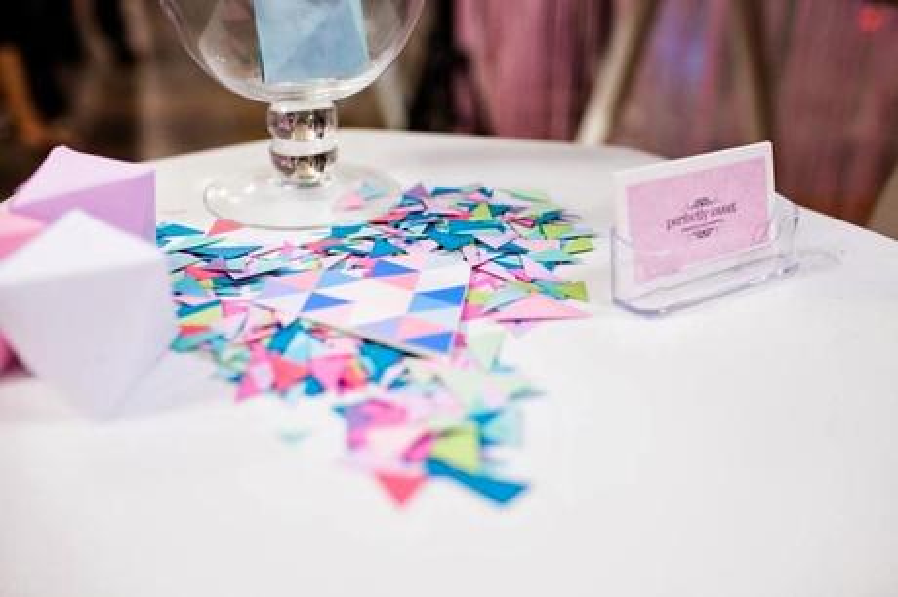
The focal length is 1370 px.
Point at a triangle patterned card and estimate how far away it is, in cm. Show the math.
Position in the image: (381, 301)
Endpoints: (258, 297), (463, 303)
Apparent size = sqrt((463 - 258)^2 + (303 - 297)^2) = 205 px
True size ≈ 10.2 cm
Depth = focal length * true size / apparent size = 1370 * 10.2 / 205 = 68.2 cm
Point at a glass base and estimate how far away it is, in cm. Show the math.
Position in the image: (303, 201)
Endpoints: (205, 201), (397, 196)
Apparent size = sqrt((397 - 205)^2 + (201 - 196)^2) = 192 px
True size ≈ 11.5 cm
Depth = focal length * true size / apparent size = 1370 * 11.5 / 192 = 82.1 cm
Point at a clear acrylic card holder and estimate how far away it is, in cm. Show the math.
Position in the image: (703, 272)
Endpoints: (612, 291), (793, 246)
Apparent size = sqrt((793 - 612)^2 + (291 - 246)^2) = 187 px
True size ≈ 9.7 cm
Depth = focal length * true size / apparent size = 1370 * 9.7 / 187 = 71.1 cm
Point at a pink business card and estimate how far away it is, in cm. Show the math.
Position in the image: (695, 209)
Endpoints: (619, 237), (772, 180)
Apparent size = sqrt((772 - 619)^2 + (237 - 180)^2) = 163 px
True size ≈ 8.2 cm
Depth = focal length * true size / apparent size = 1370 * 8.2 / 163 = 68.9 cm
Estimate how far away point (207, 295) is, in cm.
69.4
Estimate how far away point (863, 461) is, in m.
0.598
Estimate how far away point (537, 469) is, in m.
0.583
